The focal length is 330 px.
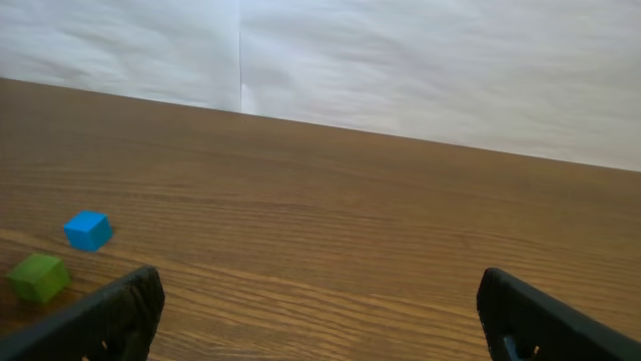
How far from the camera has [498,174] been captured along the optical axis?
536 mm

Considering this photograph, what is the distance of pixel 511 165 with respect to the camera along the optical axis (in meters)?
0.569

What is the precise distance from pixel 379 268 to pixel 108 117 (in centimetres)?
53.3

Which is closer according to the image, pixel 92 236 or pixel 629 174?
pixel 92 236

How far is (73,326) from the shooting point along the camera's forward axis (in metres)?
0.068

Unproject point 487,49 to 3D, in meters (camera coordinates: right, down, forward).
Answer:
(0.271, -0.216, 0.525)

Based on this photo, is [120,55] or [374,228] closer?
[374,228]

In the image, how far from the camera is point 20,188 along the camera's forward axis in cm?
39.2

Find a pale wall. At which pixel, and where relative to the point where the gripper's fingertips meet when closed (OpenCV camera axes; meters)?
[421, 69], offset (0.173, -0.225, 0.457)

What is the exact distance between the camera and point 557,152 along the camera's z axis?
1.969ft

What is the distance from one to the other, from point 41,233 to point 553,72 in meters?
0.731

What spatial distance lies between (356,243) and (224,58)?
42.9 cm

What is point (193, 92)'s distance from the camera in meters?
0.642

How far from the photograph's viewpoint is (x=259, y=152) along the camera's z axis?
520 mm

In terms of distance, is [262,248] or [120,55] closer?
[262,248]

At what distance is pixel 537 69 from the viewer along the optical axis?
529 millimetres

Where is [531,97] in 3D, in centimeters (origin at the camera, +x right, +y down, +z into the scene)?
(36.1, -14.6, 55.4)

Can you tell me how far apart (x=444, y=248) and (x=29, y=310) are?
39.3 cm

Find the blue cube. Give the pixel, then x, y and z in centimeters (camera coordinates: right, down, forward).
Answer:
(87, 230), at (-22.0, 4.4, 31.0)

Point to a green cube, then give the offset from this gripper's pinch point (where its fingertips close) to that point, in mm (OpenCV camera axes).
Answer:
(37, 278), offset (-222, 44, 157)
